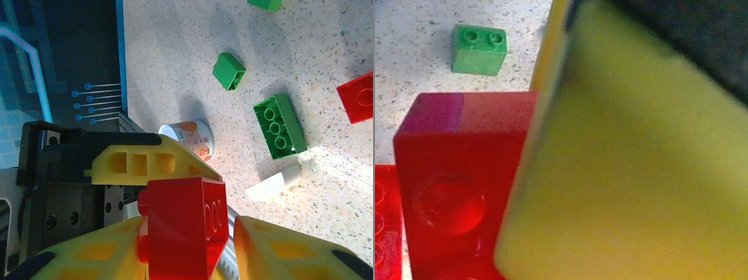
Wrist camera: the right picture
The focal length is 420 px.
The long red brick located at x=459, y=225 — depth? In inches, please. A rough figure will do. 2 in
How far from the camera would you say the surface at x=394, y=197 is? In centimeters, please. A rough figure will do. 22 cm
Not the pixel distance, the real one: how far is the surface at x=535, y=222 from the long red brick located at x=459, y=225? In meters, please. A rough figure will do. 0.02 m
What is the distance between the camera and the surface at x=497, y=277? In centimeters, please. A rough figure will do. 6 cm
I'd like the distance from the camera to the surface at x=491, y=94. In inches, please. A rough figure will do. 3 in
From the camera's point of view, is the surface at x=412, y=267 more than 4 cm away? yep
